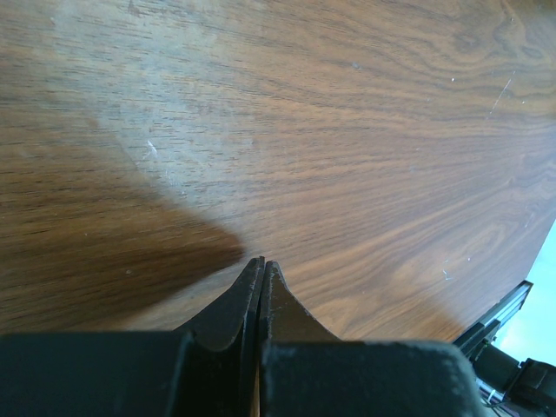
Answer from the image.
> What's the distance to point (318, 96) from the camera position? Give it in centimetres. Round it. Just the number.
15
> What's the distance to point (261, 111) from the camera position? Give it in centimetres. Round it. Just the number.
13
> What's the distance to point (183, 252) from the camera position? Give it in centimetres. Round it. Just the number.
14
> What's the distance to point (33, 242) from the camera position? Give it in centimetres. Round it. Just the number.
10
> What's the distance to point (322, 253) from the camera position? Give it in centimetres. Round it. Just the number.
20
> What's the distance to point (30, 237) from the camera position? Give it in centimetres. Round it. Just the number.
10
